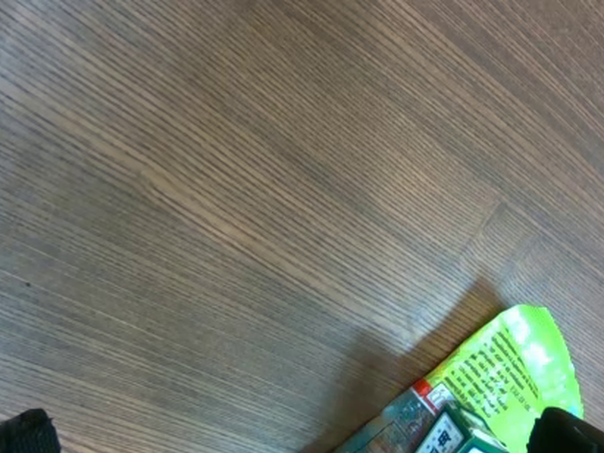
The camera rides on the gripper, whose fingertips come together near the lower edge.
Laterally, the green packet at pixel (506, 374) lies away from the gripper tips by 11.9 centimeters to the right.
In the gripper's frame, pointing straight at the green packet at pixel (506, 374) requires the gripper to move down.
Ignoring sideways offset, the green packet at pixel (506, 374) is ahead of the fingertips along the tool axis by 14.5 centimeters.
